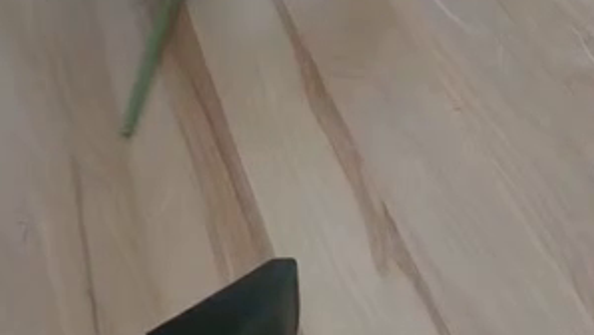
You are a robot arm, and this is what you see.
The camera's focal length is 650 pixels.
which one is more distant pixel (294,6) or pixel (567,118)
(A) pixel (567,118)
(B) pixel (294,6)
B
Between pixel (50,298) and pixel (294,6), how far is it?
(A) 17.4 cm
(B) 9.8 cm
A
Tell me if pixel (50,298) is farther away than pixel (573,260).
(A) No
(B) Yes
B
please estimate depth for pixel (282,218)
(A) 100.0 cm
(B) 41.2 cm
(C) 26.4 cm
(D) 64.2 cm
C
